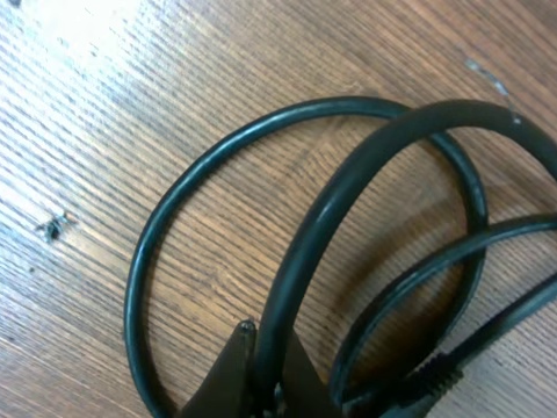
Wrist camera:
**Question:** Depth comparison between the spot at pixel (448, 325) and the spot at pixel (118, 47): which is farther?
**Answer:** The spot at pixel (448, 325)

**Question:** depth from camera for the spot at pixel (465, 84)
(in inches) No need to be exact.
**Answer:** 5 inches

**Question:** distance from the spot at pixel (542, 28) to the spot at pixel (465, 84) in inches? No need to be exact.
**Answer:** 1 inch

